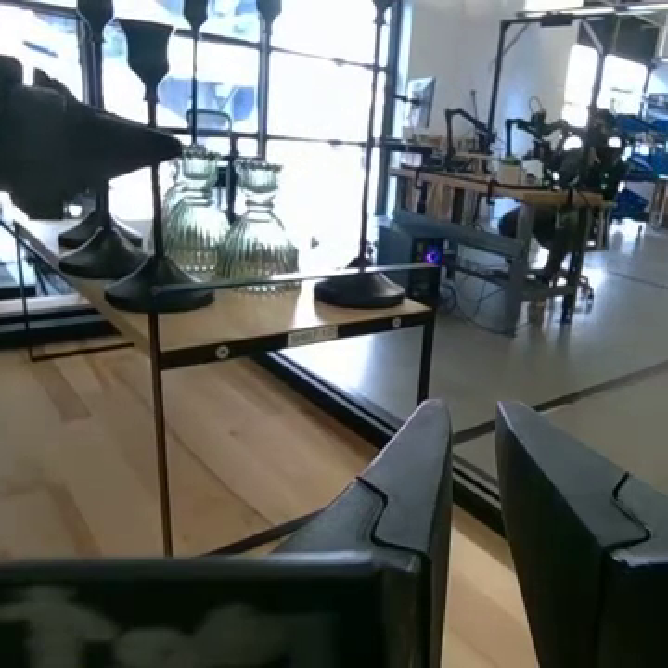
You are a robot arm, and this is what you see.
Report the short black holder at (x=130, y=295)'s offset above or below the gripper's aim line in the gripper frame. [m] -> 0.058m down
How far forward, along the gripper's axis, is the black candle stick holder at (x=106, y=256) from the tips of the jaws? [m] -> 0.339m
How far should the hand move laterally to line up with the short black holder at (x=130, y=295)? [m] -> 0.200m left
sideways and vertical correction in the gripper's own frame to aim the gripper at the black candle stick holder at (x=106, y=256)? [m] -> 0.249m left, 0.050m down
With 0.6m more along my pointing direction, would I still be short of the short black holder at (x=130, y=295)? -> no
